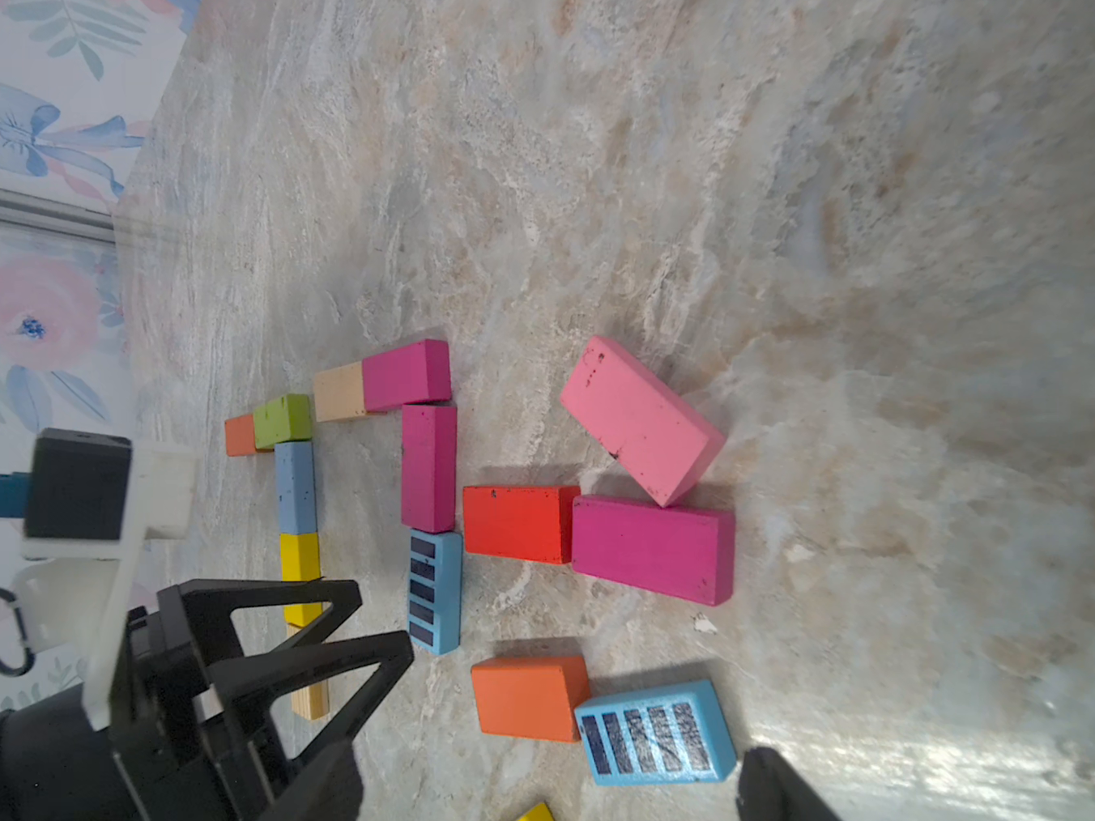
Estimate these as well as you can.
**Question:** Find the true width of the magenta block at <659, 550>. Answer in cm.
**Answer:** 2.8

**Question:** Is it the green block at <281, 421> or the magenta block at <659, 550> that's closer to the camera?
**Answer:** magenta block

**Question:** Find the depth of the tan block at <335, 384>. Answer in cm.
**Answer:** 33.6

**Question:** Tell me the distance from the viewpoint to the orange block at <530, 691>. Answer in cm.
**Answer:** 24.1

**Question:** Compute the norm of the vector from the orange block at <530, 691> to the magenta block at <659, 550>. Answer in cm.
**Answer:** 9.3

